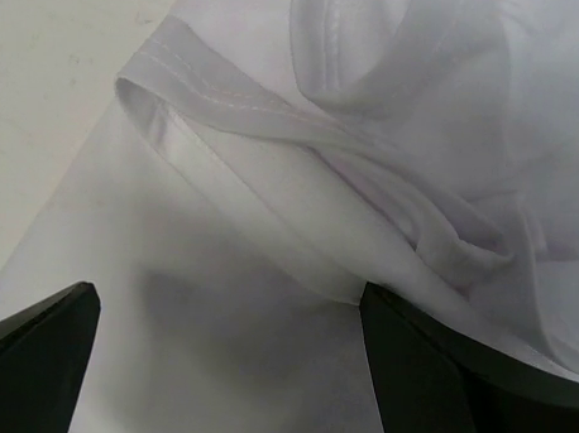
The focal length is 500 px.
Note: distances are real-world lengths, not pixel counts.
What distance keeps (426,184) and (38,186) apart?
0.477 ft

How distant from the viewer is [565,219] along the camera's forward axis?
0.14 m

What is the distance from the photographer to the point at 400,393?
11.6 cm

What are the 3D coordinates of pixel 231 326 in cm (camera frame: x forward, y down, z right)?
(17.0, 3.8, -2.0)

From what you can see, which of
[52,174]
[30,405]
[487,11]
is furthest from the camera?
[52,174]

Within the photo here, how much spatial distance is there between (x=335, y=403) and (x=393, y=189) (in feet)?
0.25

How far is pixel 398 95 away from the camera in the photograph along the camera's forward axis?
0.452ft

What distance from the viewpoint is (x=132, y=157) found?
0.562 ft

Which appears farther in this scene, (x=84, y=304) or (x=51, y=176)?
(x=51, y=176)

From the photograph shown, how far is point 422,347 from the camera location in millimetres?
101

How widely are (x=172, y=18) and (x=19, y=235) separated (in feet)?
0.36

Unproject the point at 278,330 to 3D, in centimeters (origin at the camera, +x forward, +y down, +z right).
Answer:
(16.5, 3.8, -0.4)

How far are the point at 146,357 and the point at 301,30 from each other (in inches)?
5.04

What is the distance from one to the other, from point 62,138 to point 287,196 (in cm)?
9.4

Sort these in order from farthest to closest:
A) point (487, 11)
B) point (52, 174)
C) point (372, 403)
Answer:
point (52, 174)
point (372, 403)
point (487, 11)

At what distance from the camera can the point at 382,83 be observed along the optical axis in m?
0.14

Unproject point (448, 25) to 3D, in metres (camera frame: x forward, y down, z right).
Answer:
(0.133, -0.049, 0.041)

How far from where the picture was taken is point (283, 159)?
150 mm

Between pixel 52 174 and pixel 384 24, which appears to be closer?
pixel 384 24

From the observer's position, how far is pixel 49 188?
0.19 m

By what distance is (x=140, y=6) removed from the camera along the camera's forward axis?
0.536ft

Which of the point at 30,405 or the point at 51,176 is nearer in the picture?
the point at 30,405

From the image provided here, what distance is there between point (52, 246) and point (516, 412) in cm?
17.8
